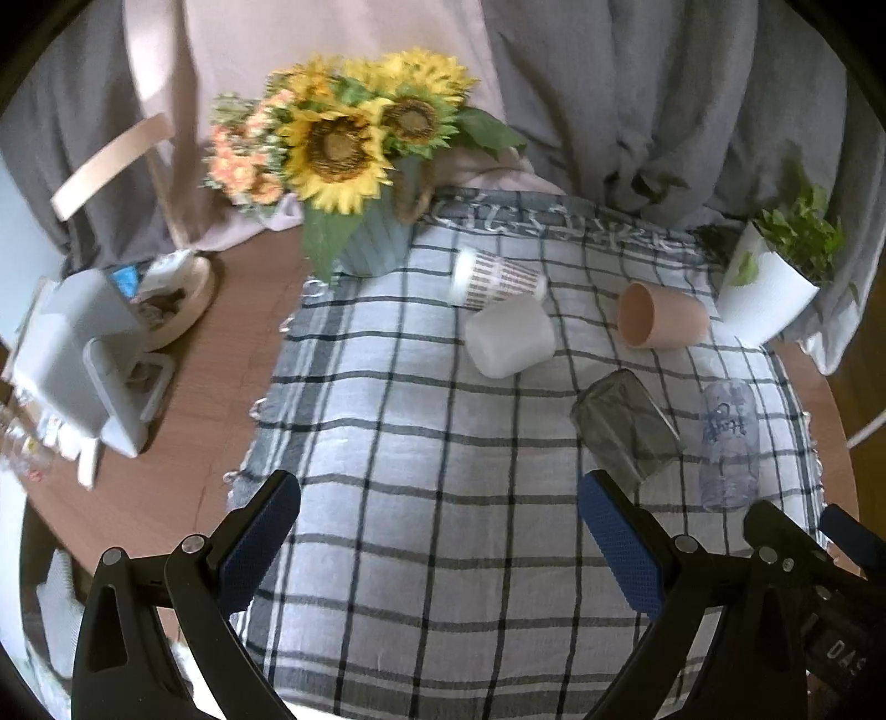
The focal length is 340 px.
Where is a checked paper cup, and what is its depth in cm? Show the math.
Pixel: (493, 277)
Edge pixels: (451, 274), (546, 293)
Span in the image = √((546 − 451)² + (293 − 274)²) = 97 px
True span ≈ 9.9 cm
Distance from the camera = focal length × true span ÷ span in the image = 340 × 9.9 ÷ 97 = 34.7 cm
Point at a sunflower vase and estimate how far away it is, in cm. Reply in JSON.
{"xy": [377, 244], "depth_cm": 36.9}
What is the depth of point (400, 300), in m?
0.388
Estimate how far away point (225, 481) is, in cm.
27.4
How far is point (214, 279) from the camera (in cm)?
42.5
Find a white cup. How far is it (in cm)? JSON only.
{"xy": [513, 337], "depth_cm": 28.7}
